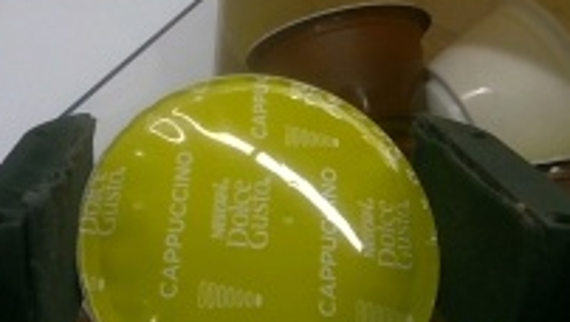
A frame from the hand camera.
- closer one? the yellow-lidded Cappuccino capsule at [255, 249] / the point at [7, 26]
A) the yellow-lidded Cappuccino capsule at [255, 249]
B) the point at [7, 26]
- A) the yellow-lidded Cappuccino capsule at [255, 249]
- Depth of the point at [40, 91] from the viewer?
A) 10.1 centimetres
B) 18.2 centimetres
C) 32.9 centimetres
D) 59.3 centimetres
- C) 32.9 centimetres
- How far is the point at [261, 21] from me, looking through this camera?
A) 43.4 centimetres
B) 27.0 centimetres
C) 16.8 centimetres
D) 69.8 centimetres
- C) 16.8 centimetres
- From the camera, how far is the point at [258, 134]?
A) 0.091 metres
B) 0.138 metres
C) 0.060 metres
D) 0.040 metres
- A) 0.091 metres
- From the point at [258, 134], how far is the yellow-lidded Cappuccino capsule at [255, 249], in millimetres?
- 17 millimetres
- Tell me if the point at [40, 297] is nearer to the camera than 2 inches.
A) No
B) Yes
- A) No
